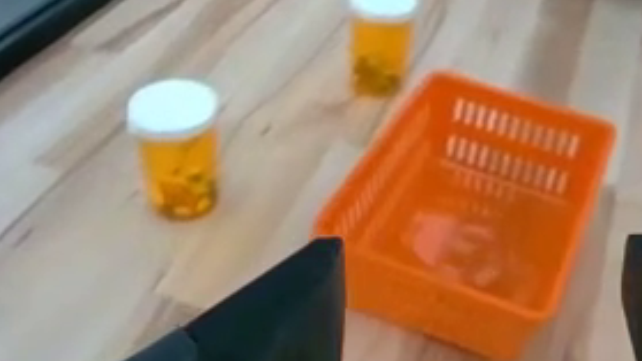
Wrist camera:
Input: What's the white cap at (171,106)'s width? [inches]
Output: 1.7 inches
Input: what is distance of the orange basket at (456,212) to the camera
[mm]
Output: 431 millimetres
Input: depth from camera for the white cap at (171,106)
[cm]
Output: 38.0 centimetres
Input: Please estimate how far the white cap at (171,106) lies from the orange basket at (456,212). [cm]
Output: 16.7 centimetres
